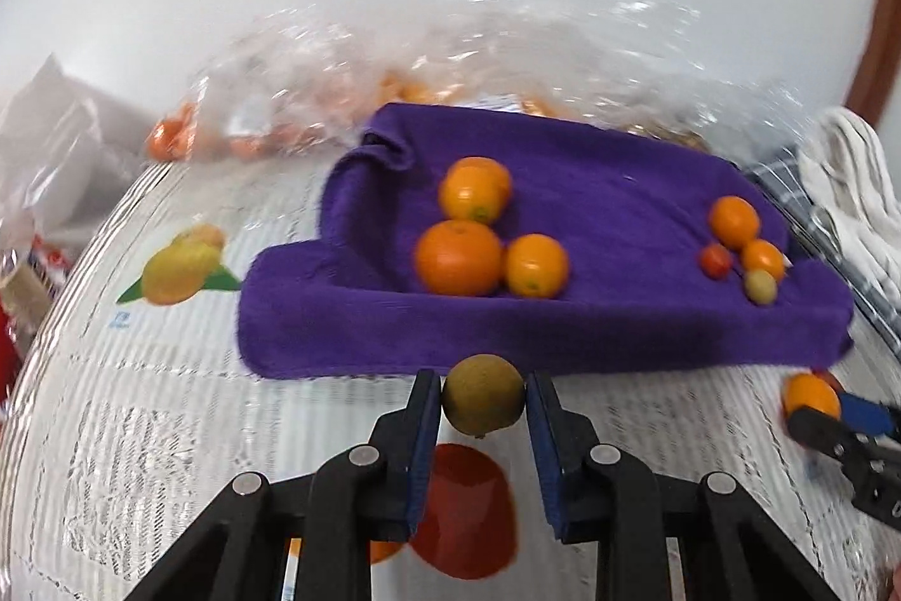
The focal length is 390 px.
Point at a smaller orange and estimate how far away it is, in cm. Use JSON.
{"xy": [536, 258], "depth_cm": 17.9}
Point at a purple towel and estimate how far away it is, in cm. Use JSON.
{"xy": [338, 303], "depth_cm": 13.2}
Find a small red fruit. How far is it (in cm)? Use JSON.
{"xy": [715, 258], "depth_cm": 22.4}
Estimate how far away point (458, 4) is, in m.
0.31
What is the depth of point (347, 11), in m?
0.30
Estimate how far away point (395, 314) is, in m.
0.14
